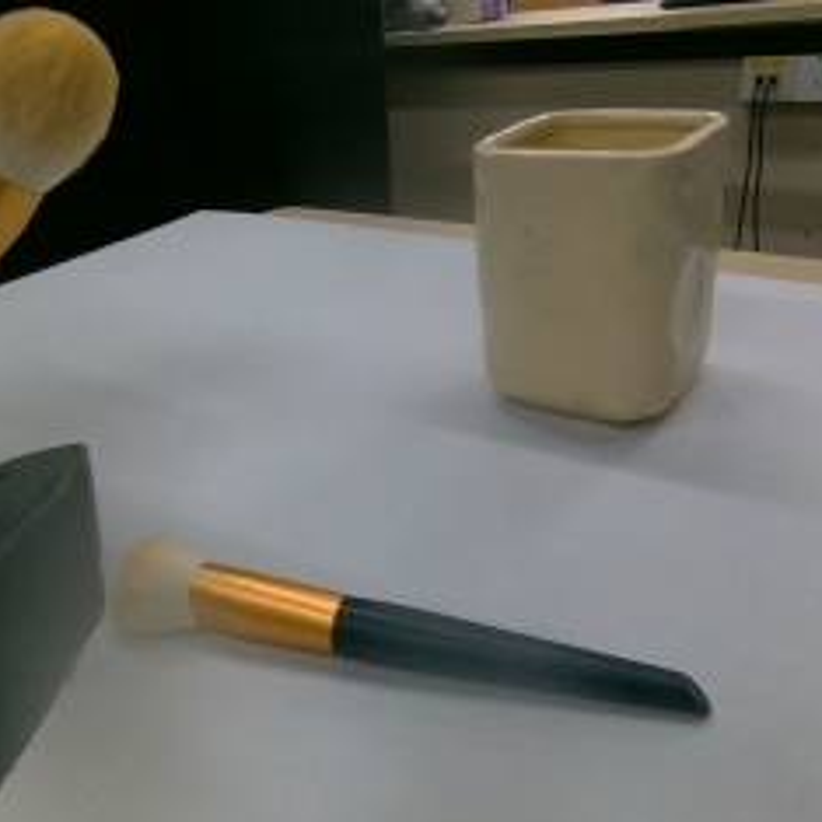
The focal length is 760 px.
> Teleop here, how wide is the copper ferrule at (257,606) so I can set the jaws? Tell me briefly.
About 17 millimetres, judging by the image.
